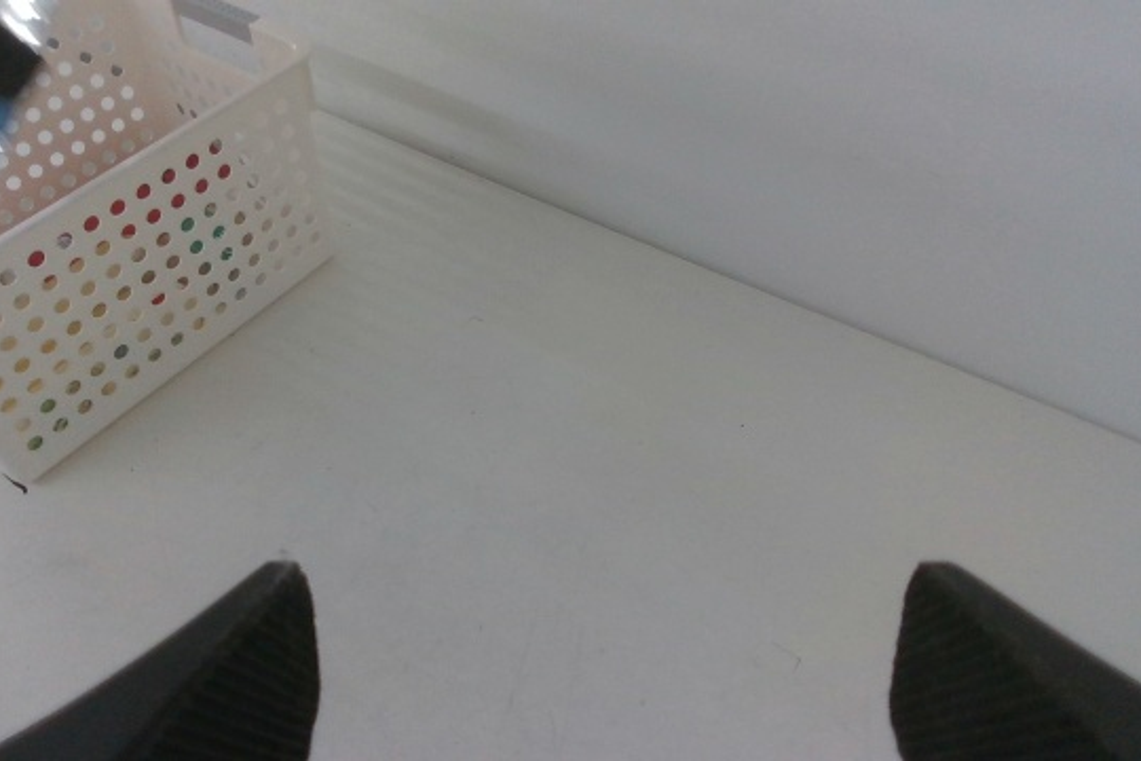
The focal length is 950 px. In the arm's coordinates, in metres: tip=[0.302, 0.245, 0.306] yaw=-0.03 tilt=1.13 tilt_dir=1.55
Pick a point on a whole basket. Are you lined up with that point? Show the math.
Whole basket: pixel (68, 282)
Spot straight below the gripper: below the picture
Offset right in the picture ≈ -0.251 m
Offset up in the picture ≈ 0.302 m
Picture right, in the arm's axes = (cos(yaw), sin(yaw)) = (cos(-0.03), sin(-0.03)) = (1.000, -0.030)
Picture up, in the arm's axes = (-sin(yaw), cos(yaw)) = (0.030, 1.000)
Move = offset right · picture right + offset up · picture up = -0.251 · (1.000, -0.030) + 0.302 · (0.030, 1.000) = (-0.242, 0.310) m
New position = tip + move = (0.302, 0.245) + (-0.242, 0.310) = (0.060, 0.555) m
Distance to move = √((-0.242)² + 0.310²) = 0.393 m
Lined up (within 0.02 m)? 0.393 ≥ 0.02, so no
